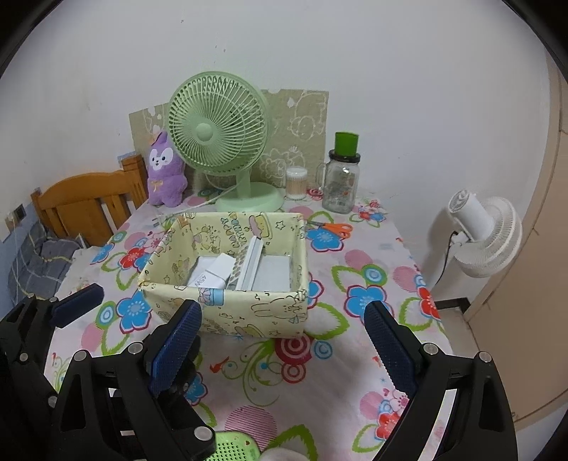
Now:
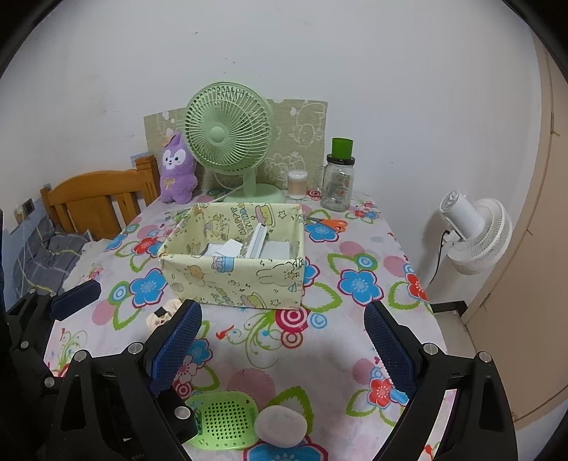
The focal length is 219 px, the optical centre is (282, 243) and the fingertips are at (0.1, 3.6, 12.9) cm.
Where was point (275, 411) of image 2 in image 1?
[276, 454]
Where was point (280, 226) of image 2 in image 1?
[279, 238]
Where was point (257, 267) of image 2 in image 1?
[252, 302]
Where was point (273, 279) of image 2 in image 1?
[271, 312]
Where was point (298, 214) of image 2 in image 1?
[298, 225]
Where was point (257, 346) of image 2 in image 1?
[256, 381]
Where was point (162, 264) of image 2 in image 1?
[144, 294]
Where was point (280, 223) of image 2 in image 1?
[278, 235]
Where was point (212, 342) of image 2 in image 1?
[206, 376]
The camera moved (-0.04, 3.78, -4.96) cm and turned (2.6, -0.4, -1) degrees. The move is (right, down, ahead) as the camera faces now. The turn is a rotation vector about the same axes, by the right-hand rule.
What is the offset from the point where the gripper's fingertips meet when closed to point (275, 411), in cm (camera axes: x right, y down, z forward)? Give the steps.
Match in image 1: (276, 454)
Lens distortion: too large to triangulate
Depth ≈ 17.4 cm
Right of the camera ≈ -0.8 cm
Down from the camera ≈ 17.2 cm
From the fingertips = (right, down, depth) − fingertips = (-0.8, 17.2, 17.4) − (0.1, 3.6, 12.9) = (-0.9, 13.6, 4.5) cm
Is that point where the fingertips would close? no
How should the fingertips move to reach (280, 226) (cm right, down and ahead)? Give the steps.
Match in image 1: (279, 238)
Lens distortion: small
With the camera's turn undone = (279, 238) rotated by (-2.6, 0.4, 1) degrees = (281, 248)
Parallax in y = 248 − 226 = 22 px
Pixels from centre = 248 − 243 = 5 px
Depth = (focal length × move down − pixels from centre × move ahead) ÷ parallax = (219 × 3.78 − 5 × (-4.96)) ÷ 22 = (827.82 − (-24.8)) ÷ 22 = 852.62 ÷ 22 = 38.8 cm
Right of the camera = (x − centre x) × depth ÷ focal length = (280 − 282) × 38.8 ÷ 219 = -0.4 cm
Down from the camera = (y − centre y) × depth ÷ focal length = (226 − 243) × 38.8 ÷ 219 = -3.0 cm
From the fingertips = (right, down, depth) − fingertips = (-0.4, -3.0, 38.8) − (0.1, 3.6, 12.9) = (-0.5, -6.6, 25.9) cm
Is that point where the fingertips would close? no
